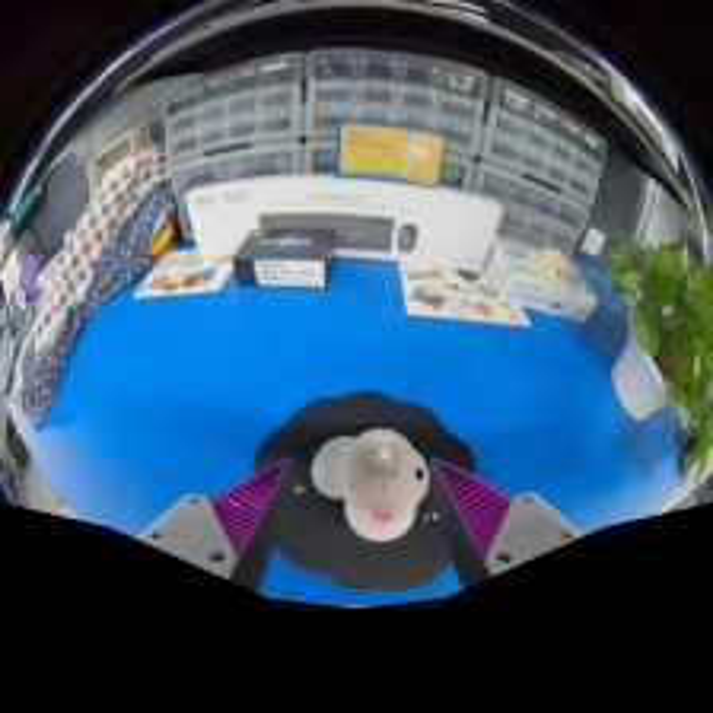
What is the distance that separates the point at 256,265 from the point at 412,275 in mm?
248

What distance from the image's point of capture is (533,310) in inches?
16.36

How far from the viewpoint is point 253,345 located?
334 mm

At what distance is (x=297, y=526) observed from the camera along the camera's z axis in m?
0.205

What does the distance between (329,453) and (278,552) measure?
10.9 cm

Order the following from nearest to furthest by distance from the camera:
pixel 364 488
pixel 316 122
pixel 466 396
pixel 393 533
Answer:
pixel 393 533 → pixel 364 488 → pixel 466 396 → pixel 316 122

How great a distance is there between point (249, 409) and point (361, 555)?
185 mm

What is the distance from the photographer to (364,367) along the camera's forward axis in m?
0.321

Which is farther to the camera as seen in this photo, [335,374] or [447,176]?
[447,176]

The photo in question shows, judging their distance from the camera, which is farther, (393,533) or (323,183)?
(323,183)

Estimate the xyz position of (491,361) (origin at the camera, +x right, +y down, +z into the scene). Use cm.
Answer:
(17.7, 0.7, 33.7)

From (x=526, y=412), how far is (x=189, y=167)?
69.1 cm

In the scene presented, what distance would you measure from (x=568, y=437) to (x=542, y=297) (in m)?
0.244

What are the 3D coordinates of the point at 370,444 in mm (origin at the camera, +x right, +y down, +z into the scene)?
(12, 79, 241)

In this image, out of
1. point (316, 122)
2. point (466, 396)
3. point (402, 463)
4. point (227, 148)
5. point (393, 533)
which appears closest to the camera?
point (393, 533)

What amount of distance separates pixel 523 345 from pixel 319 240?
0.345 metres

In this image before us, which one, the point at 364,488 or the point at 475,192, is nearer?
the point at 364,488

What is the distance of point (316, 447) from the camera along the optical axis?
0.838 ft

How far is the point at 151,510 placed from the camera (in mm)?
189

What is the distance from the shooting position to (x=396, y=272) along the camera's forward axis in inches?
17.55

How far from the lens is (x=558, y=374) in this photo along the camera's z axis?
0.329 meters

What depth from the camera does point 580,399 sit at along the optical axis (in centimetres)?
30.2

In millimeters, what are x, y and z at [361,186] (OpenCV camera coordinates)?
(6, -253, 361)
